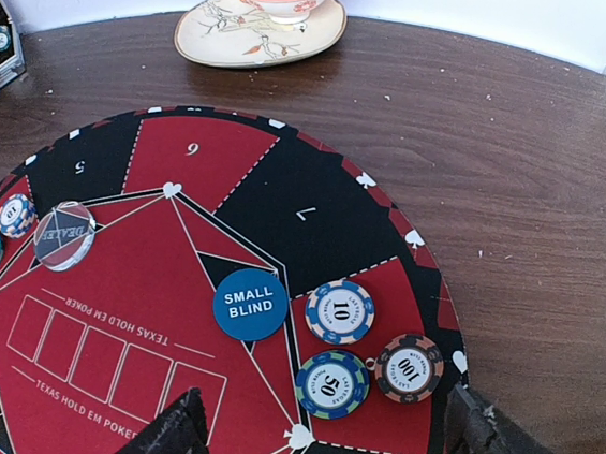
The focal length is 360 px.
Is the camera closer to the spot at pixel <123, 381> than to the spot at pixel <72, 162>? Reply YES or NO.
YES
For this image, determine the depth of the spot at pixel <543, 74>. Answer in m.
~0.355 m
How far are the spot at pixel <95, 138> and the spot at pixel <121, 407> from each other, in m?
~0.249 m
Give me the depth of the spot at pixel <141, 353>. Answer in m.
~0.214 m
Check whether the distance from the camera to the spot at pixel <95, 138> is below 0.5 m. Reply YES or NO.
YES
